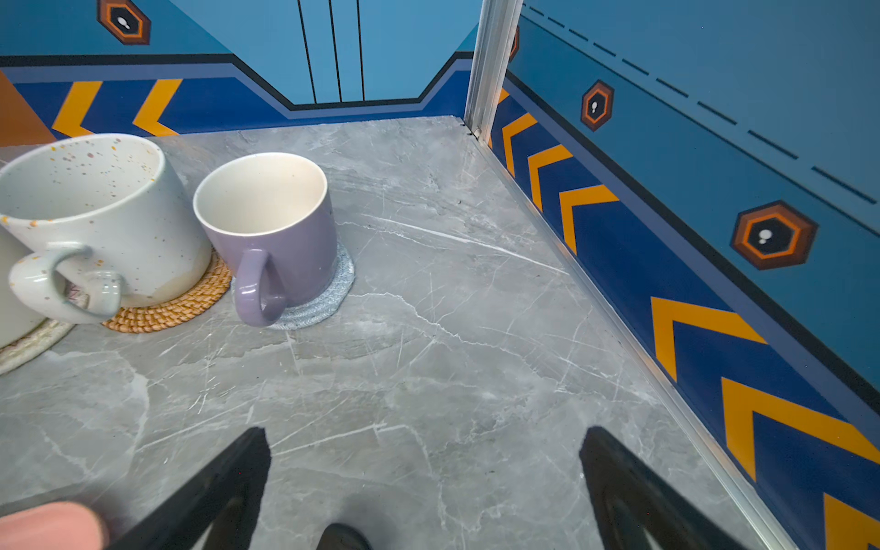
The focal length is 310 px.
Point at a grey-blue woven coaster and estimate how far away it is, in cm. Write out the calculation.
Location: (323, 305)
Edges: (292, 329), (351, 259)
Apparent size = √((351 − 292)² + (329 − 259)²) = 92 px
True size ≈ 8.0 cm
Distance = focal length × true size ÷ apparent size = 310 × 8.0 ÷ 92 = 27.0 cm
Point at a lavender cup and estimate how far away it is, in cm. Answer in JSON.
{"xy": [281, 239], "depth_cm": 19.8}
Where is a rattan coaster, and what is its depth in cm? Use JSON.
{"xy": [181, 310], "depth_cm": 24.9}
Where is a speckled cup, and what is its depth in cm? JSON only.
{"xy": [95, 214], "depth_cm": 17.8}
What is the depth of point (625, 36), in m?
0.297
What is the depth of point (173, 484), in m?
0.186
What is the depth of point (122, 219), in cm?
18.9
